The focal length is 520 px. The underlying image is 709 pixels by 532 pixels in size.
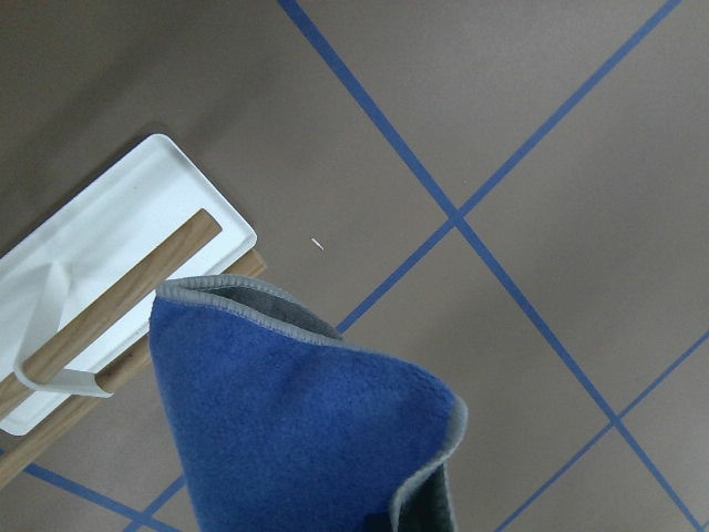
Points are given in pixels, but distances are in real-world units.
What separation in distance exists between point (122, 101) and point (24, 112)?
0.059 meters

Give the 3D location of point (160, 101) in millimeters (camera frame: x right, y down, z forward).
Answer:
(-132, -113, 349)

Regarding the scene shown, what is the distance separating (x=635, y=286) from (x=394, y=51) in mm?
387

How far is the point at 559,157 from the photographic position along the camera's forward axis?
0.477 metres

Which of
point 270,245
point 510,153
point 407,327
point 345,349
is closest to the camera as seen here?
point 345,349

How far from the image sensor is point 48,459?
1.375 ft

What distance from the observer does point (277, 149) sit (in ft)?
1.271

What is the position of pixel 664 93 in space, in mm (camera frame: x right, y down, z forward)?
(294, -167, 489)

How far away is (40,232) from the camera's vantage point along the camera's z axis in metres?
0.353

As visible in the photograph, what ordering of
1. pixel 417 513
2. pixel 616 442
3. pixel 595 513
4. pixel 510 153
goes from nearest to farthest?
pixel 417 513 < pixel 510 153 < pixel 616 442 < pixel 595 513

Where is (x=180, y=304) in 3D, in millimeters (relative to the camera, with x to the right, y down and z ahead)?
(-58, 12, 172)

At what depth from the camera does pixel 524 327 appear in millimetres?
545

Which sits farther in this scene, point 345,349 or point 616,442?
point 616,442

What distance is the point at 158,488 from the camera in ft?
1.529

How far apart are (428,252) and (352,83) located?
16.3cm

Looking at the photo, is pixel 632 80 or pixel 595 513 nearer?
pixel 632 80

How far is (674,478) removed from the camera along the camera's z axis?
0.772 meters

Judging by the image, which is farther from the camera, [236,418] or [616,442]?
[616,442]

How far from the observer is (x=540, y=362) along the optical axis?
57.3 cm

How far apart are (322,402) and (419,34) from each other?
326mm

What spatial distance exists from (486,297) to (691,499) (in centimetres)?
61.1

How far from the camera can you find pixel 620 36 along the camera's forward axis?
0.450 meters

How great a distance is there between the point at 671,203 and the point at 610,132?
0.423 ft
